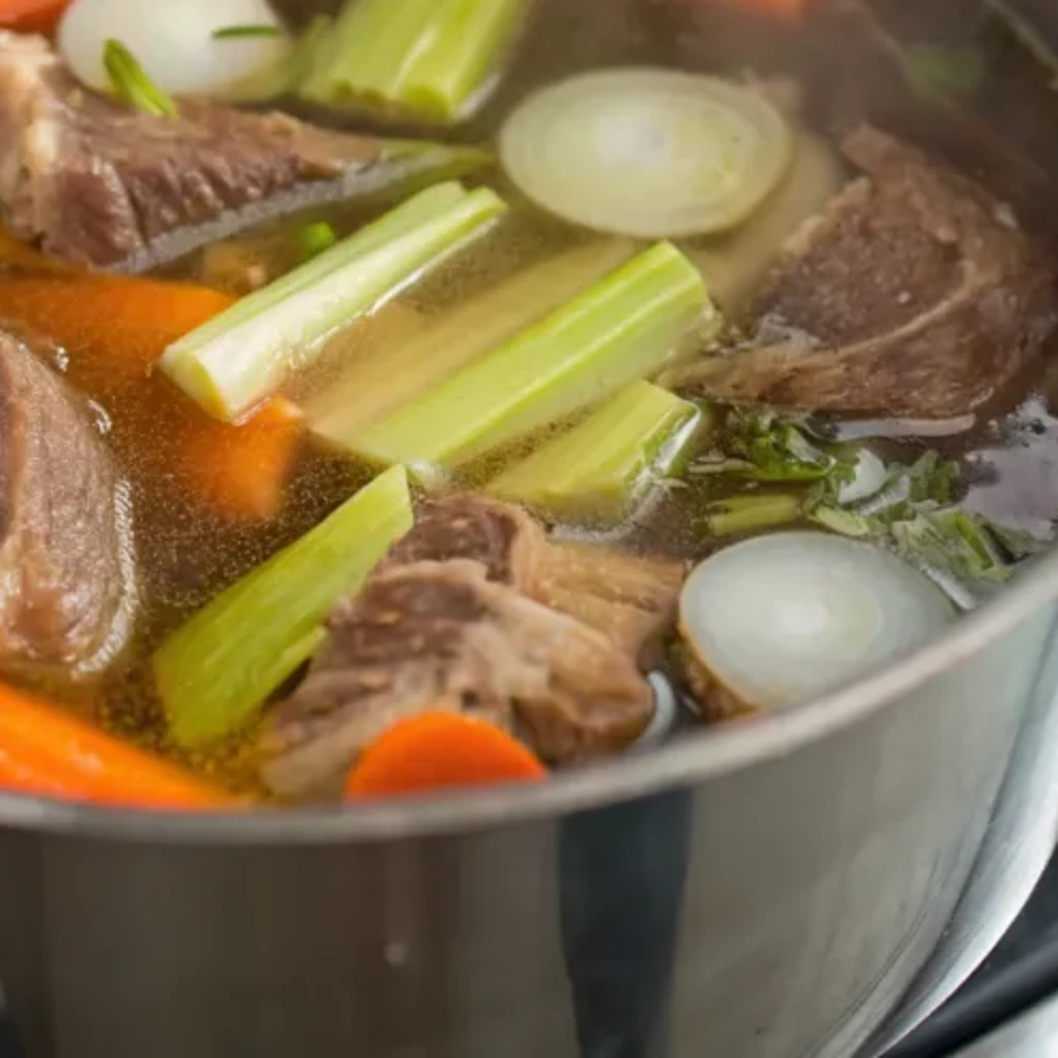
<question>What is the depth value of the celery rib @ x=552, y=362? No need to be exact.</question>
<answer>509 mm</answer>
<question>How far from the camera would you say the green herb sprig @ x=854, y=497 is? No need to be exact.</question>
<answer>495 mm</answer>
